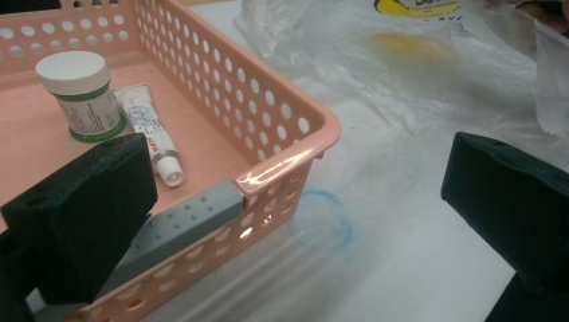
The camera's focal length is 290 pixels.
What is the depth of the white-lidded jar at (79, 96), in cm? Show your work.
True size ≈ 3.5 cm
Edge pixels: (61, 106), (109, 82)
Size in the image = √((109 − 61)² + (106 − 82)²) = 54 px
Depth = focal length × true size ÷ size in the image = 290 × 3.5 ÷ 54 = 18.8 cm
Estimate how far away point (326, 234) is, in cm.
19.6
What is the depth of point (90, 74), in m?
0.191
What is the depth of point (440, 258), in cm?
19.3
